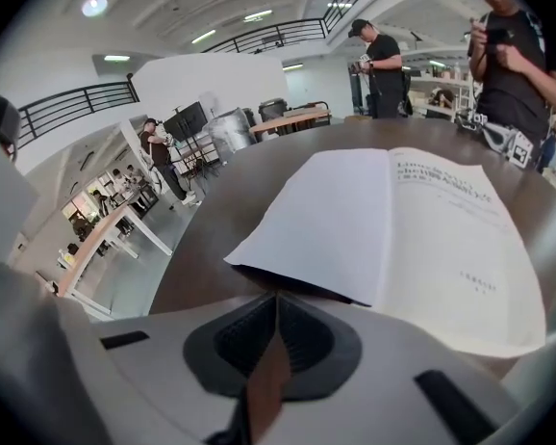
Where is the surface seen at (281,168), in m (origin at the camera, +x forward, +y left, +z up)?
(0.337, -0.008, 0.131)

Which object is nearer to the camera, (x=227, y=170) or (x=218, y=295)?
(x=218, y=295)

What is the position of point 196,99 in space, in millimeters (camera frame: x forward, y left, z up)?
(2676, 2014, 3061)

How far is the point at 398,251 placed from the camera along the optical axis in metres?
0.089

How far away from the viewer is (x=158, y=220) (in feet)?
7.754

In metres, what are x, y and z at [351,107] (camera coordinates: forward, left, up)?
(4.345, -2.825, 4.397)

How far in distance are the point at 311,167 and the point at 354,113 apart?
6632 millimetres

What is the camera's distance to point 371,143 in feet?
1.058

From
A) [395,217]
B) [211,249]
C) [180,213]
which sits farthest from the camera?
[180,213]

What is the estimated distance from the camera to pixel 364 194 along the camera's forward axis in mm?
148

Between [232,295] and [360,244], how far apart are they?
5.27 inches

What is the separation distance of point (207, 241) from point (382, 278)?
22.9 cm

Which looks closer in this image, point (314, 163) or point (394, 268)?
point (394, 268)

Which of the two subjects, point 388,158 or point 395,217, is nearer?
point 395,217

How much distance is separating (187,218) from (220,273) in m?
2.263

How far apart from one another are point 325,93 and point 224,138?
180.41 inches

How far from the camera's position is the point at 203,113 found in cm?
285.0

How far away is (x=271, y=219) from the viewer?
19.4cm

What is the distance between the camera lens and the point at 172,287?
16.7 cm

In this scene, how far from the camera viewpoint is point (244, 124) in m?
2.202

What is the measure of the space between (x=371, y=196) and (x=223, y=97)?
4228 mm

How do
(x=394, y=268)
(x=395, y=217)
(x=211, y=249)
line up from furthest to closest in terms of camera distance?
(x=211, y=249)
(x=395, y=217)
(x=394, y=268)

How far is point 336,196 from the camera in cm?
16.5
